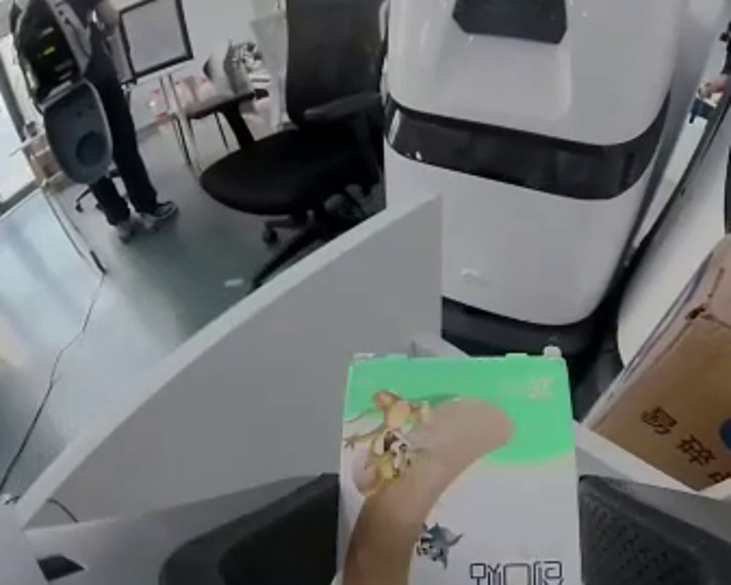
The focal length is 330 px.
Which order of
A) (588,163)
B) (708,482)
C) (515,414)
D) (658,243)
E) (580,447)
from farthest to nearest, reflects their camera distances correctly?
(658,243) > (588,163) > (708,482) > (580,447) > (515,414)

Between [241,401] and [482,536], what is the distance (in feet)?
0.393

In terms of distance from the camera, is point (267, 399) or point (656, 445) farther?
point (656, 445)

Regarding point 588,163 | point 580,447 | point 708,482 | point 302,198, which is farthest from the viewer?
point 302,198

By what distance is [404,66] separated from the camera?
0.522 m

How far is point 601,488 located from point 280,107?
162.4 cm

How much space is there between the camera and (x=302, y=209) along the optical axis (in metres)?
0.897

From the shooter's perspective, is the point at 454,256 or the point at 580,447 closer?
the point at 580,447

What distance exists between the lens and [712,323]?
0.518 ft

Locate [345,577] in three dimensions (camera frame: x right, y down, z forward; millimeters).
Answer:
(-11, 78, 75)

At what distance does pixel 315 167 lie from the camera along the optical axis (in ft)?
3.062

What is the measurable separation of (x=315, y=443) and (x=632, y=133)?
1.891 feet

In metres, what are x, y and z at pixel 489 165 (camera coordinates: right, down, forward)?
(0.202, -0.224, 0.520)

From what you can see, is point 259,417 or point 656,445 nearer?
point 259,417

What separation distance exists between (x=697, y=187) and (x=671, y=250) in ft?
0.427

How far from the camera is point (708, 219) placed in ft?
1.064

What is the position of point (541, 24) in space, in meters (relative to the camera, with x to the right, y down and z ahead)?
(0.214, -0.385, 0.345)

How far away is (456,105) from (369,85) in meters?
0.619

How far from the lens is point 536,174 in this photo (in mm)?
479

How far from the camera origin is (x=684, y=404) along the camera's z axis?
20.4 centimetres

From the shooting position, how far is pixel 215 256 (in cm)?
148.9

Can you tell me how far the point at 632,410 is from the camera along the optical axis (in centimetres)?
27.1

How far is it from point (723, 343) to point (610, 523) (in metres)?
0.241
